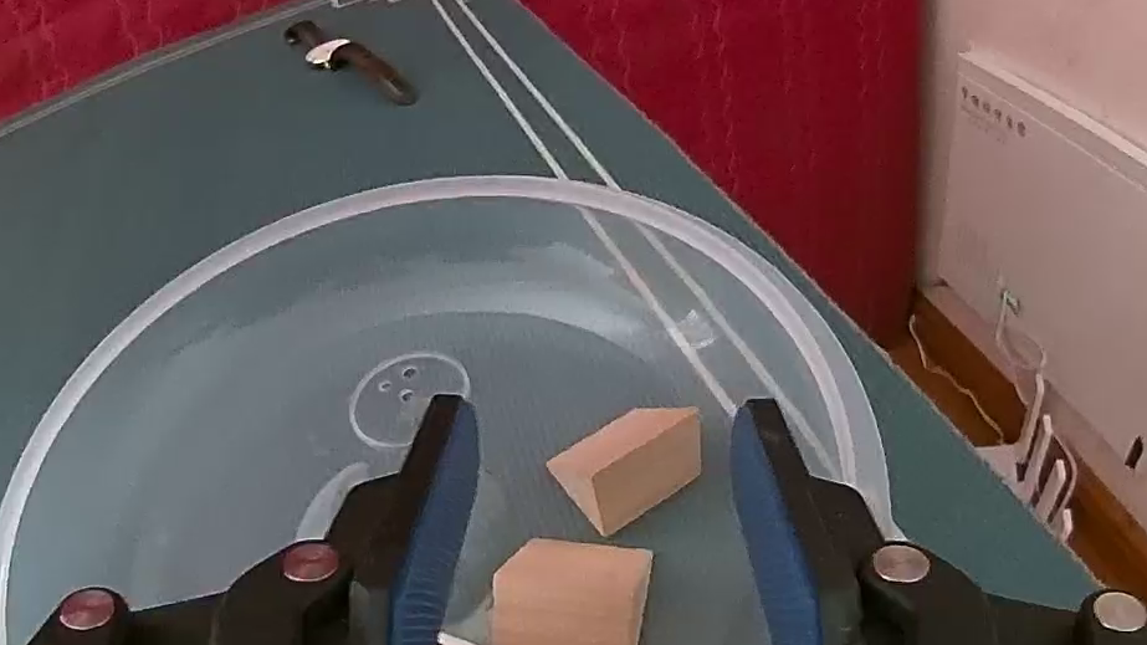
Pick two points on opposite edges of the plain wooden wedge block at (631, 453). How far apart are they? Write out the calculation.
True size ≈ 2.3 cm
Opposite edges: (611, 421), (661, 500)
Size in pixels = √((661 − 611)² + (500 − 421)²) = 93 px
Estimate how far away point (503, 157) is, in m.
0.321
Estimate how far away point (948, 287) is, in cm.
93.7
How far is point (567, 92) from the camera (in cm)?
35.7
